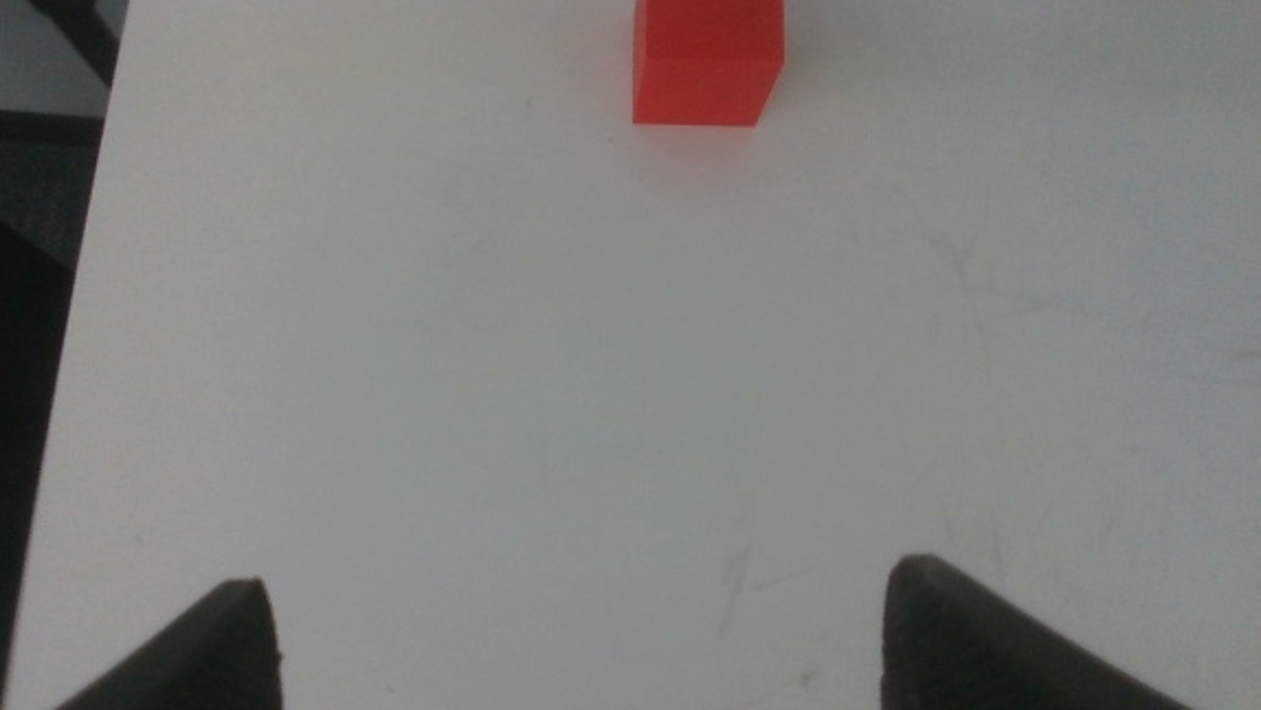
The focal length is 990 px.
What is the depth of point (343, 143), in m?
0.396
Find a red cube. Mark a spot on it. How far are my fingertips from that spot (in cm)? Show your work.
Where the fingertips would meet: at (600, 628), depth ≈ 11.9 cm
Red cube: at (706, 29), depth ≈ 35.0 cm
Forward = object depth - fingertip depth = 35.0 - 11.9 = 23.1 cm
Right of the fingertips ≈ 4.5 cm
Down from the fingertips ≈ -15.5 cm
Total distance = sqrt(forward^2 + right^2 + down^2) = sqrt(23.1^2 + 4.5^2 + (-15.5)^2) = 28.2 cm
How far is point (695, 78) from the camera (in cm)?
36.3
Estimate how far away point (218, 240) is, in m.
0.387
